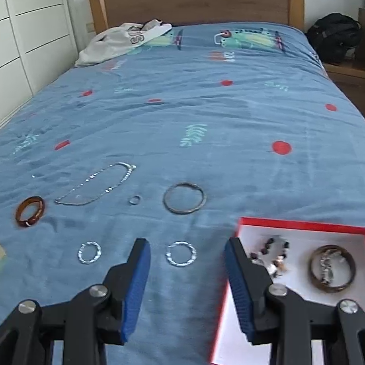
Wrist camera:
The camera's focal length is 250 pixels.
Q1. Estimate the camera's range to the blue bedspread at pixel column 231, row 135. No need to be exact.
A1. About 21 in.

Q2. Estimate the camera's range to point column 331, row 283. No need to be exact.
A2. About 10 in.

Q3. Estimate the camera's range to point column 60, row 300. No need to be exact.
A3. About 12 in.

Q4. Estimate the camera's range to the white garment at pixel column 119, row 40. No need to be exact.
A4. About 49 in.

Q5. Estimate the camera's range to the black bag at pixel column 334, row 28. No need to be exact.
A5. About 43 in.

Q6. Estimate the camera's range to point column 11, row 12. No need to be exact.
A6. About 38 in.

